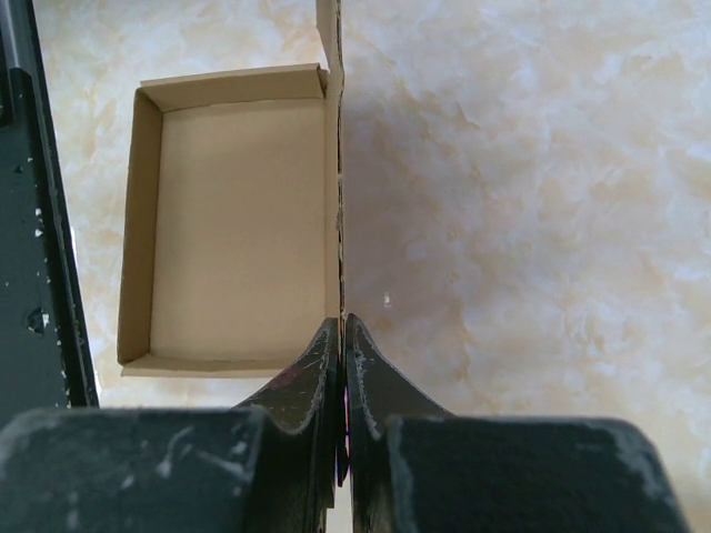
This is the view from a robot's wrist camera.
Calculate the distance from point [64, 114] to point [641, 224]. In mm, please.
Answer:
About 437 mm
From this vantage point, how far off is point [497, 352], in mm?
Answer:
About 285 mm
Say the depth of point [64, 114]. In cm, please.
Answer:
About 34.3 cm
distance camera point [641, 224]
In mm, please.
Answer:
About 288 mm
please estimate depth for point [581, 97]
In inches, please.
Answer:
About 12.0 in
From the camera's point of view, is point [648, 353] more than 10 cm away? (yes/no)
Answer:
Yes
